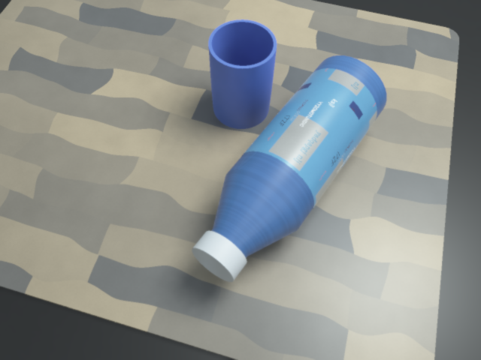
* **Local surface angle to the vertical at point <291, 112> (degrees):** 58
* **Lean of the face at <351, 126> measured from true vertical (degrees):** 42
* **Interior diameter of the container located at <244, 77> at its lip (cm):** 4
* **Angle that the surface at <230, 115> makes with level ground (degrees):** 89
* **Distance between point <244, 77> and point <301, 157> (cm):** 7
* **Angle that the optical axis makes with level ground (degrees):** 60
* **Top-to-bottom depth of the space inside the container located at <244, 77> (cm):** 6
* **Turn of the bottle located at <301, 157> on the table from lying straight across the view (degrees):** 55
